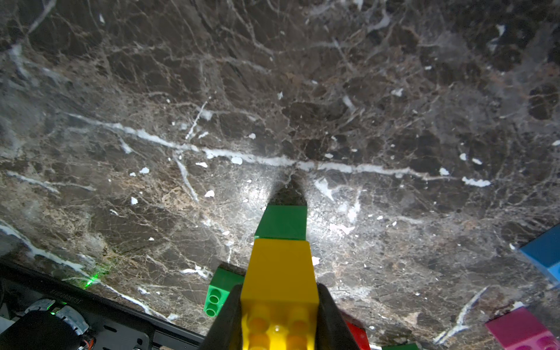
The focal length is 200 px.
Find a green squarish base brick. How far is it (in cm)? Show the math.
Location: (281, 223)
Edge pixels: (260, 221), (306, 223)
Size in the image = √((306 − 260)² + (223 − 221)²) = 46 px
True size ≈ 3.2 cm
Distance from the camera = focal length × true size / size in the image = 200 × 3.2 / 46 = 13.9 cm
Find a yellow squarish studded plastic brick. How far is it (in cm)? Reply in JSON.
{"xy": [280, 269], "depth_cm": 9.2}
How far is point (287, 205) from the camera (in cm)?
15.3
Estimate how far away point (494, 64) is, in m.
0.109
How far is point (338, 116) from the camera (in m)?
0.128
